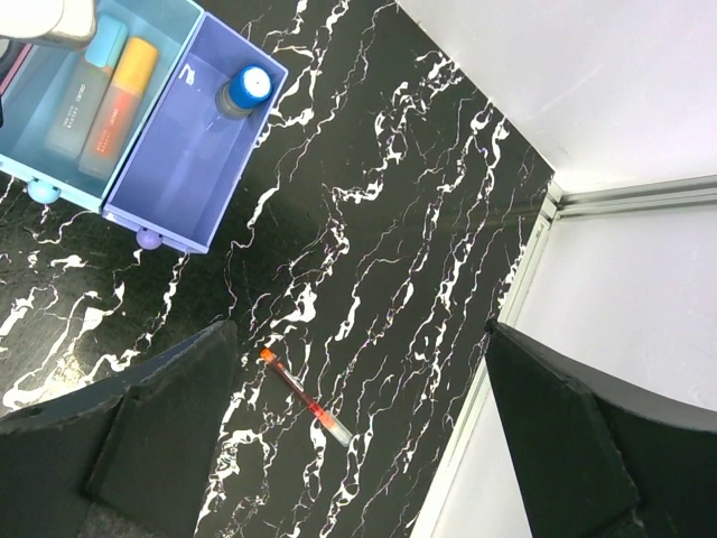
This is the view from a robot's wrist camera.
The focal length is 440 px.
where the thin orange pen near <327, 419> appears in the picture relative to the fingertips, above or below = below
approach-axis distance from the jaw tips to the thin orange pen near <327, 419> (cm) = 10
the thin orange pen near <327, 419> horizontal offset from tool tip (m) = 0.03 left
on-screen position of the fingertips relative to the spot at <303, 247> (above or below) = below
